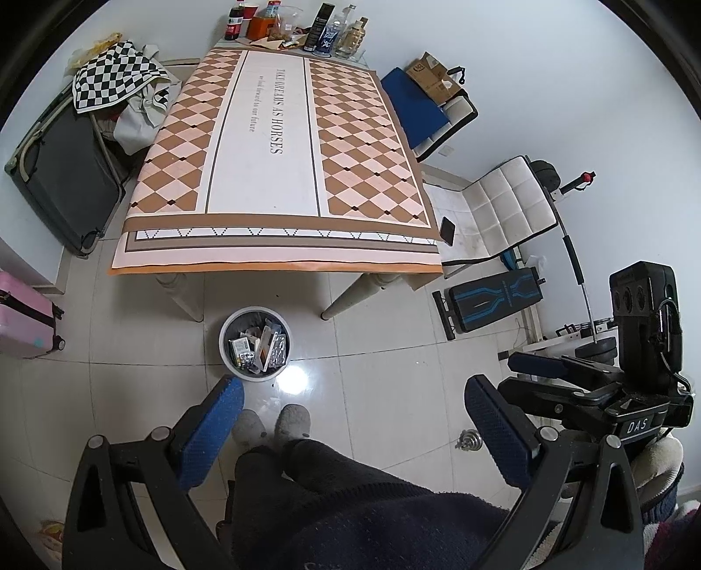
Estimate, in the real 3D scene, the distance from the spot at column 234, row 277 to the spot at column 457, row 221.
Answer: 1.06 m
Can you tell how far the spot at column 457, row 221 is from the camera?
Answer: 1.19 m
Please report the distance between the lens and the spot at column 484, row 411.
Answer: 0.09 m
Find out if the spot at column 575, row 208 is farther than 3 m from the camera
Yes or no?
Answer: no
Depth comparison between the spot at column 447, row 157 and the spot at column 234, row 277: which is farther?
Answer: the spot at column 447, row 157
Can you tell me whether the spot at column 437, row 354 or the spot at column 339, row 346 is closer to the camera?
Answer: the spot at column 339, row 346
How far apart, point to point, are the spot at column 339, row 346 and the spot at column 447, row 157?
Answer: 1.60 m
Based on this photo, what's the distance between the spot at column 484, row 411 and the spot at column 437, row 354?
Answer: 1.43 m
